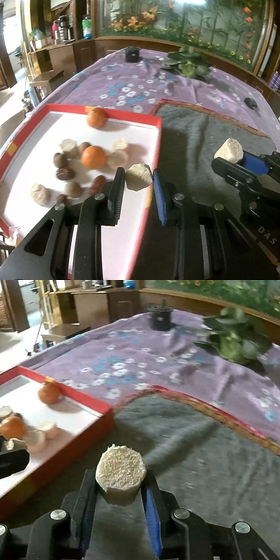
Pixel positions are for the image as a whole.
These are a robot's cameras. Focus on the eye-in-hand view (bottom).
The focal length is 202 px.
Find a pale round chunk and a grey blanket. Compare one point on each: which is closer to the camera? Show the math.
Pale round chunk: pixel (121, 475), depth ~ 10.3 cm
Grey blanket: pixel (228, 473), depth ~ 19.3 cm
Compare the depths: 10.3 < 19.3
Closer: pale round chunk
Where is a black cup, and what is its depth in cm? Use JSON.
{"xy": [160, 319], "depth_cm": 48.5}
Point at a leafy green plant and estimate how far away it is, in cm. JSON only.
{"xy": [233, 341], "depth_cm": 33.0}
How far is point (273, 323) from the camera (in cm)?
78.9
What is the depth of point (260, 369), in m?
0.342
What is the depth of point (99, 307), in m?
1.430
